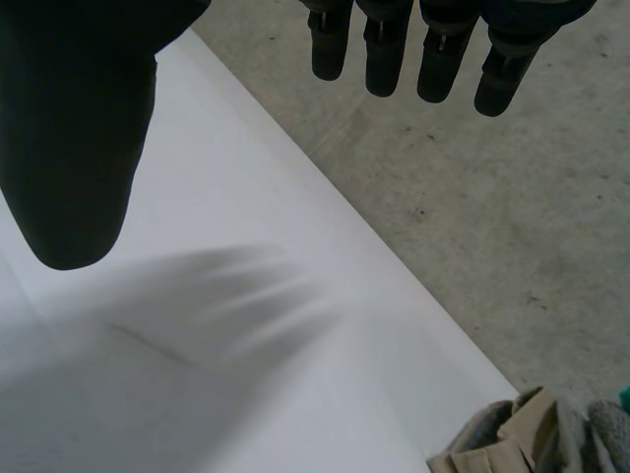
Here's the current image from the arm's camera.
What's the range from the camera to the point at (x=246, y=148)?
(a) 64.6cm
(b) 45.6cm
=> (b)
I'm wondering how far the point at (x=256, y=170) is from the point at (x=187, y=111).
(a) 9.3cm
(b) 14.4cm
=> (a)
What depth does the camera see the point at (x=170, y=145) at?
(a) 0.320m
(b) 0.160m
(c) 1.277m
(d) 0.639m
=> (a)
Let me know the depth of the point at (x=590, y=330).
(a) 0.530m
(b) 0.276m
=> (a)
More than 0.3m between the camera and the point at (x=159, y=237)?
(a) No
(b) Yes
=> (a)
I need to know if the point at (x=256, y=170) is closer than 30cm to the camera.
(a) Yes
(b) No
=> (b)
